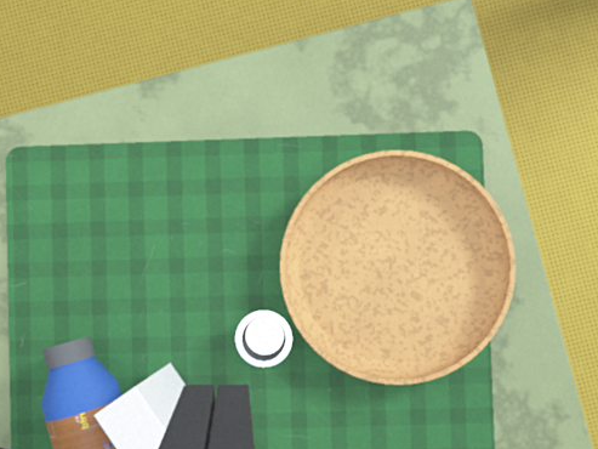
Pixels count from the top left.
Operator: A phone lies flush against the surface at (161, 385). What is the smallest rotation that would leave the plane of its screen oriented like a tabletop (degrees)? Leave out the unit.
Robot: 90
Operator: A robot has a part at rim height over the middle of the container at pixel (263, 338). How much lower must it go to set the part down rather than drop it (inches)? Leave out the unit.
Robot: 1
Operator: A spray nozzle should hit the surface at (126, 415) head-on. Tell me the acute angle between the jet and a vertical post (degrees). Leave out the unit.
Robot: 0
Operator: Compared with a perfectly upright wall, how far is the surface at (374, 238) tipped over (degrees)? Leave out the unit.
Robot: 90
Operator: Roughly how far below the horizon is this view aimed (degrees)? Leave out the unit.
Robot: 83
